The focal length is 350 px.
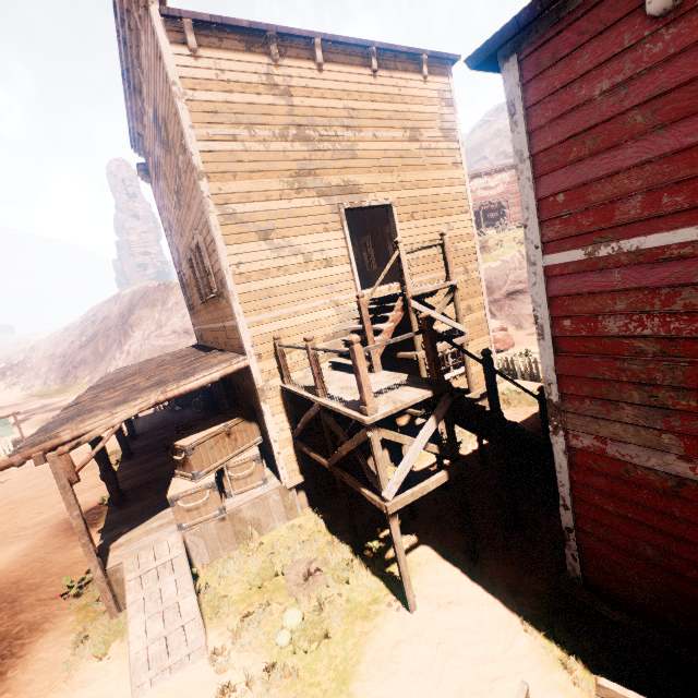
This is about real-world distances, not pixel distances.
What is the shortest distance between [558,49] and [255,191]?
630cm

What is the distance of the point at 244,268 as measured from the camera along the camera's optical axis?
782 cm

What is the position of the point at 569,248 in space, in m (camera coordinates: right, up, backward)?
(2.15, 0.98, -3.40)

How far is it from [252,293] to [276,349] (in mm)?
1374

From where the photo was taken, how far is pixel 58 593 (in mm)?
7414

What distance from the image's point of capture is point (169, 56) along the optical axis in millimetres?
6934

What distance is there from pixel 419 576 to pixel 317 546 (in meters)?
2.26

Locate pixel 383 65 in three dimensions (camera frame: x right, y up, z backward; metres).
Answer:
(0.92, 7.60, -9.37)

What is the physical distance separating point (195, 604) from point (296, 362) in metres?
5.04

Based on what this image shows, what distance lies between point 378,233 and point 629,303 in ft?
43.5

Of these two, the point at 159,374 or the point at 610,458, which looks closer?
the point at 610,458

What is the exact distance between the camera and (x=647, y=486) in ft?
11.1

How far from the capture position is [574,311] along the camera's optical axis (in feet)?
11.6

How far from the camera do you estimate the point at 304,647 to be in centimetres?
542

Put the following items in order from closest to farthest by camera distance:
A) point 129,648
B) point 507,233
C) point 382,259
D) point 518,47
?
point 518,47 < point 129,648 < point 382,259 < point 507,233

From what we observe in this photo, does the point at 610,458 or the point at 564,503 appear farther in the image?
the point at 564,503

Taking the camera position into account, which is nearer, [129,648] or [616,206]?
[616,206]

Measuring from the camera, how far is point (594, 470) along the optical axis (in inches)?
149

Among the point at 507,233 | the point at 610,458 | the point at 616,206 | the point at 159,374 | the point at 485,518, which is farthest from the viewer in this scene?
the point at 507,233

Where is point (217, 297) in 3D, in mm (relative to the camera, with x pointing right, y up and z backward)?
(-3445, 1358, -9148)

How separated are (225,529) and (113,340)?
56.3 metres

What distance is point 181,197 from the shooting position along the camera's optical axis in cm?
966

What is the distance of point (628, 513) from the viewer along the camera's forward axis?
11.8 ft
